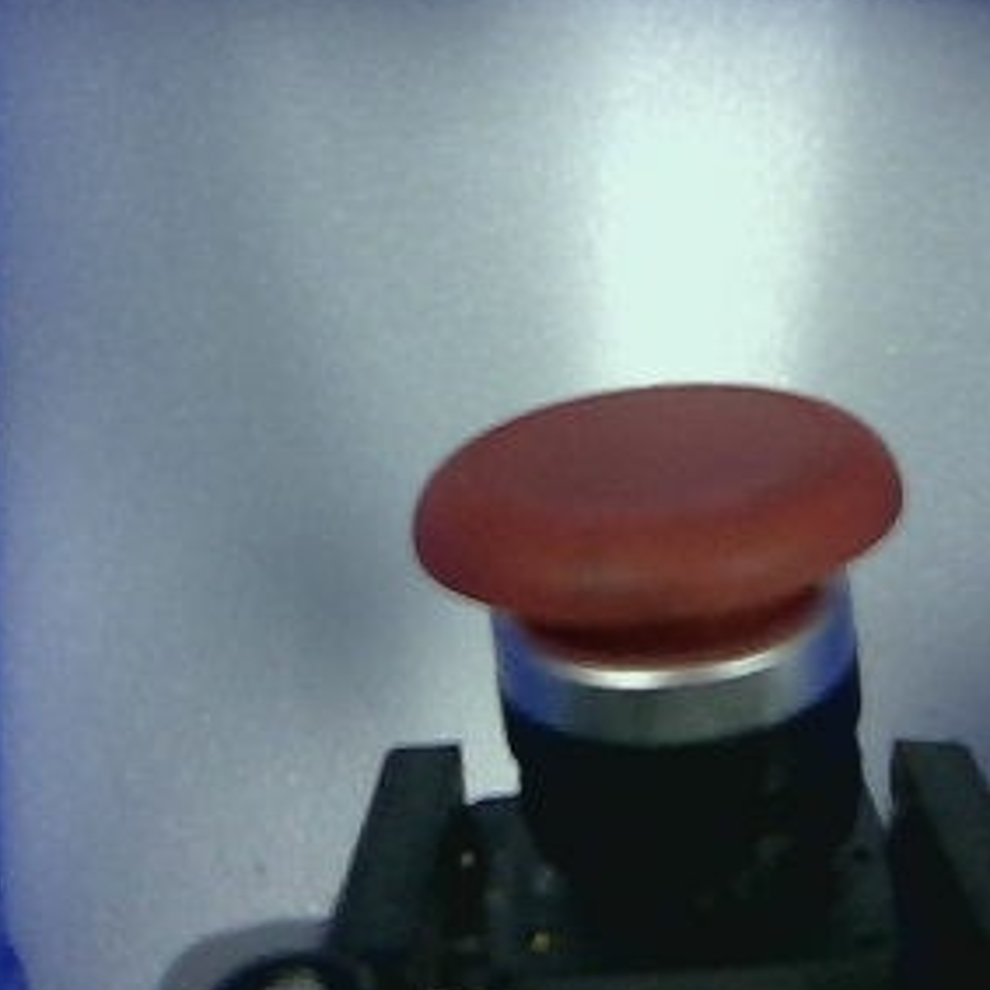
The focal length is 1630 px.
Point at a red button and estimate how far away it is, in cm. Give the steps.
Position in the image: (666, 519)
Edge pixels: (418, 522), (893, 522)
Size in the image = 893 - 418 = 475 px
Actual size: about 4.1 cm
Depth = focal length * actual size / size in the image = 1630 * 4.1 / 475 = 14.1 cm
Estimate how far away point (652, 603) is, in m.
0.13
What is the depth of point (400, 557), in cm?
20.3
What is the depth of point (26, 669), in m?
0.21
